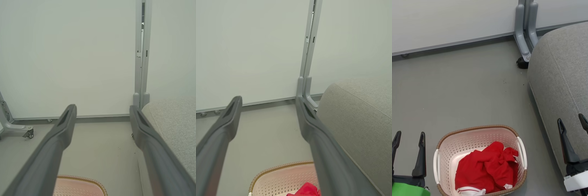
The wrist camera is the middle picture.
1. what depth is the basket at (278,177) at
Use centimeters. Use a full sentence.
In this image, the depth of the basket at (278,177) is roughly 46.6 cm.
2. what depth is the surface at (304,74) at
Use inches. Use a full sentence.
Looking through the camera, the surface at (304,74) is about 38.2 in away.
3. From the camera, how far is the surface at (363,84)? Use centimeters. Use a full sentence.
In camera coordinates, the surface at (363,84) has a depth of 62.9 cm.
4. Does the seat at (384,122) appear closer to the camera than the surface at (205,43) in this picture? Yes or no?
Yes
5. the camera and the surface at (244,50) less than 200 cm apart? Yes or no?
Yes
